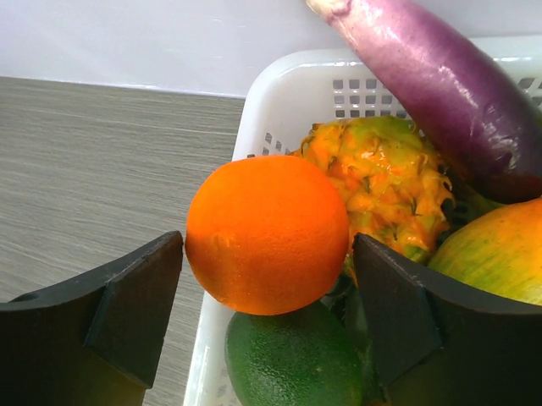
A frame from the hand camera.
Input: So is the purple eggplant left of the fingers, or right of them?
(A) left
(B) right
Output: (B)
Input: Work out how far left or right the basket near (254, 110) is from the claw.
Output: left 0.3 inches
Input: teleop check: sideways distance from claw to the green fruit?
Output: right 0.5 inches
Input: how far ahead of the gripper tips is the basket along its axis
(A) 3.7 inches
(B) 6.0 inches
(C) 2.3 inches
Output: (A)
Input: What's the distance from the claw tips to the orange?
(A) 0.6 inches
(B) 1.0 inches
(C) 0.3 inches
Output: (B)
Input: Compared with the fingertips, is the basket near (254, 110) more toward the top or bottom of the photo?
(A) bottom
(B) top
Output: (B)
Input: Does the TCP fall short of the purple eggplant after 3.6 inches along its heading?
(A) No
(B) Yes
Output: (A)
